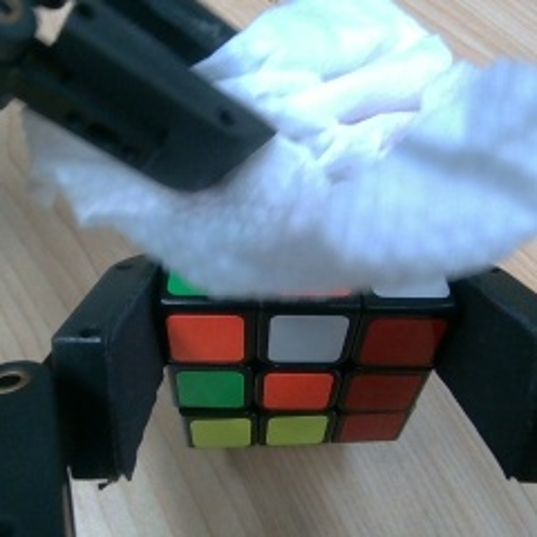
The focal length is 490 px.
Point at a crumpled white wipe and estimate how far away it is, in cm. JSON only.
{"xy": [338, 168], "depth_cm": 8.8}
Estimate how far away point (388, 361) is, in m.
0.090
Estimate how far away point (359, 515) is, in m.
0.141
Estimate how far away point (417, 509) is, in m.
0.142
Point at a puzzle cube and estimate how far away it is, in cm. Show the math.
Pixel: (287, 374)
Edges: (168, 360), (428, 371)
Span in pixels = √((428 − 168)² + (371 − 360)²) = 260 px
True span ≈ 4.9 cm
Distance = focal length × true span ÷ span in pixels = 490 × 4.9 ÷ 260 = 9.2 cm
